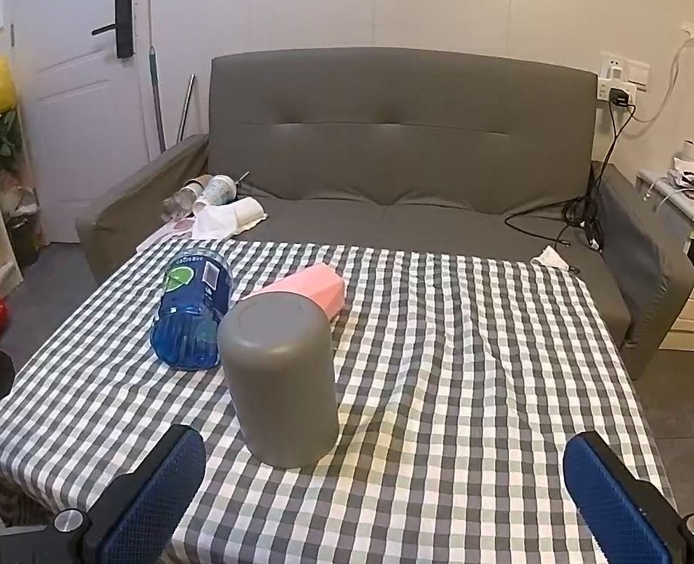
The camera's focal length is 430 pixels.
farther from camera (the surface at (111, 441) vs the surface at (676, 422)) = surface at (676, 422)
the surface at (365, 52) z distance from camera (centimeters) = 110
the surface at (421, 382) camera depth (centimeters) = 33
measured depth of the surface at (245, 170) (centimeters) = 128
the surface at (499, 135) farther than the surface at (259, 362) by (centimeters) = 86
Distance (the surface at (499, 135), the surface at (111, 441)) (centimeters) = 113
